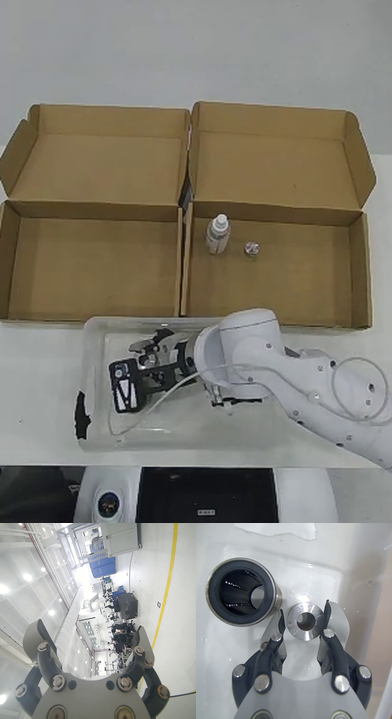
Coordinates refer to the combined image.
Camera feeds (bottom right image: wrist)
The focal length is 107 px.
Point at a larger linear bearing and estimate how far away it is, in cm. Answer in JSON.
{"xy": [275, 595], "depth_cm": 8.4}
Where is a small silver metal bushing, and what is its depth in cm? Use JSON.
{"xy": [315, 614], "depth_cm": 10.3}
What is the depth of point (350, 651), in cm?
12.0
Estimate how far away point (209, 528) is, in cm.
12.5
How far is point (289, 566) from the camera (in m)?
0.15
